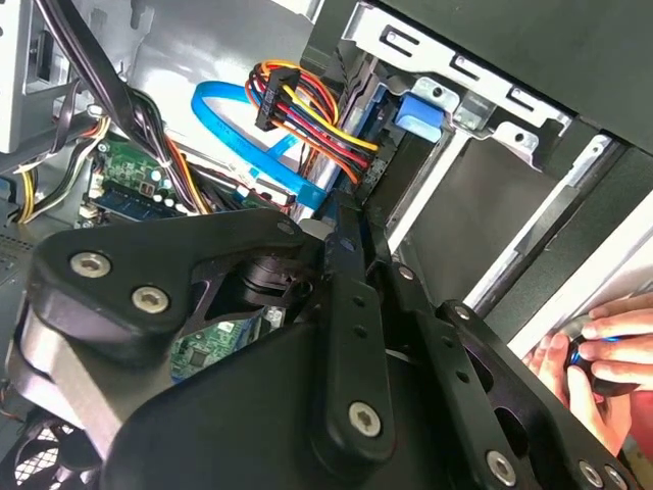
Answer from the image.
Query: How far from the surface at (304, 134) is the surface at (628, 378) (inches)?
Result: Approximately 14.1 inches
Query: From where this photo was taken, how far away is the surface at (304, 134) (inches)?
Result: Approximately 6.2 inches
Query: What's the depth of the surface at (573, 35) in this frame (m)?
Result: Approximately 0.119 metres
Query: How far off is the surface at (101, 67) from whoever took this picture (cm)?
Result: Approximately 17.4 centimetres
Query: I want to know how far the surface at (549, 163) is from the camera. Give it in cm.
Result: Approximately 14.3 centimetres
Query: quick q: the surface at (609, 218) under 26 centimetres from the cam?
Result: Yes
